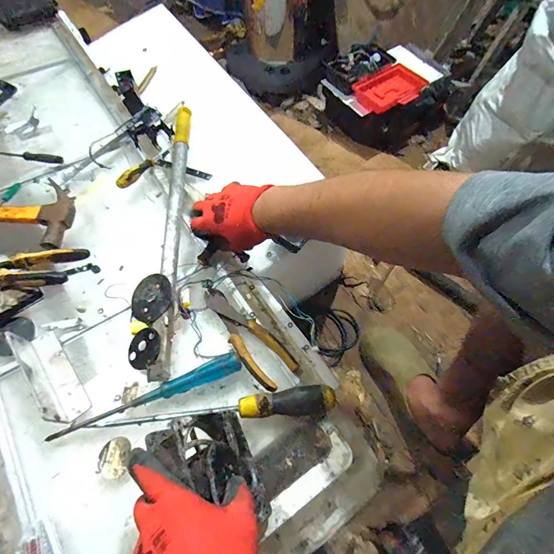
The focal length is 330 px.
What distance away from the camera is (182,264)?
54.5 cm

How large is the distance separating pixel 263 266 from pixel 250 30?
1077mm

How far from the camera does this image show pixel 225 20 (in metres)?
1.381

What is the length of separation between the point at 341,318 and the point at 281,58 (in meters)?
0.945

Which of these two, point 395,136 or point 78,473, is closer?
point 78,473

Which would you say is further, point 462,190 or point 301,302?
point 301,302

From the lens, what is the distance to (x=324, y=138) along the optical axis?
1114mm

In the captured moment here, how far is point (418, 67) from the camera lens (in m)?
1.118

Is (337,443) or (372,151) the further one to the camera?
(372,151)

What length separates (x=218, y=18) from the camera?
4.540ft

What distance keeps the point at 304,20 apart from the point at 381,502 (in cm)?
133.8

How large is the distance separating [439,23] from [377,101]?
1.605 feet

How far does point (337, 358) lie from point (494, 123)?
2.516ft

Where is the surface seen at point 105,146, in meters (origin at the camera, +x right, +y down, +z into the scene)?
(-0.328, -0.249, 0.638)

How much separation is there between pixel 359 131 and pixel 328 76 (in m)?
0.192

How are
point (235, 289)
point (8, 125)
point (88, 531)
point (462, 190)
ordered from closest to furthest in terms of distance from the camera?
point (462, 190)
point (88, 531)
point (235, 289)
point (8, 125)

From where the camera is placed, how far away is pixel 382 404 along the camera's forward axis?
2.360 ft

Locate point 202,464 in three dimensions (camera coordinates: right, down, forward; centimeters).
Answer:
(-7.2, 18.2, 32.3)

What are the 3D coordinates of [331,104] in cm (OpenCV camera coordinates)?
(18.0, -56.5, 109.4)

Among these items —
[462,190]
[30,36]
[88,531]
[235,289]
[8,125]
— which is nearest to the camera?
[462,190]

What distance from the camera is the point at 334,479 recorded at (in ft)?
1.315

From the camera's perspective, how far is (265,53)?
1193mm

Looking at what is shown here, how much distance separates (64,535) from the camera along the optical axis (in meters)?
0.364
